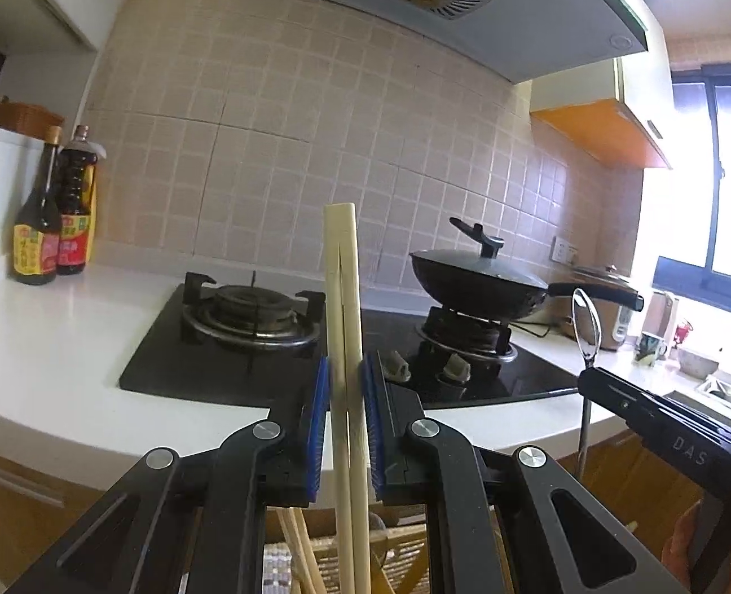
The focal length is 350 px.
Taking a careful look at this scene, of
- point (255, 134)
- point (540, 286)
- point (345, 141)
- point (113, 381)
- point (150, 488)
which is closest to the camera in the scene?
point (150, 488)

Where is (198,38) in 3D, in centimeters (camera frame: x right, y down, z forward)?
(-38.4, -60.1, 57.2)

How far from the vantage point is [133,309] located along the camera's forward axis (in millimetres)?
446

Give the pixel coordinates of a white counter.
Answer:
(37, 355)

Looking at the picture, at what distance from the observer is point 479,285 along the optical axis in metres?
0.565

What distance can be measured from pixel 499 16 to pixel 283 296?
2.731 ft

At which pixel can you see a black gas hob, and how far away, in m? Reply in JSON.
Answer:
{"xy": [246, 332], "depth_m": 0.458}

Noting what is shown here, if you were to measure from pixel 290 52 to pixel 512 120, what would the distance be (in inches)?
27.47

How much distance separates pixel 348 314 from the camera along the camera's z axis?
0.139 m

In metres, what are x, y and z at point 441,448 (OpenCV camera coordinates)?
(0.018, 0.036, 0.075)

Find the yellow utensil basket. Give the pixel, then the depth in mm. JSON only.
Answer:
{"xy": [397, 564], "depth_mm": 165}

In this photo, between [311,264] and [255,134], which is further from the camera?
[311,264]

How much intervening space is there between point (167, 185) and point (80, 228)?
22.6 centimetres

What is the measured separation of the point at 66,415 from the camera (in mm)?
190

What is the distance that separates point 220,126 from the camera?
26.00 inches

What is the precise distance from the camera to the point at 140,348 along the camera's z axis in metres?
0.334

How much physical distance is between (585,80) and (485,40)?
1.071 feet

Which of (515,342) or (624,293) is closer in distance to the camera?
(624,293)

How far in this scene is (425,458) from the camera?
0.077 metres

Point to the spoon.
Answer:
[585,321]

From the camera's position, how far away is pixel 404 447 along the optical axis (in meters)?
0.081
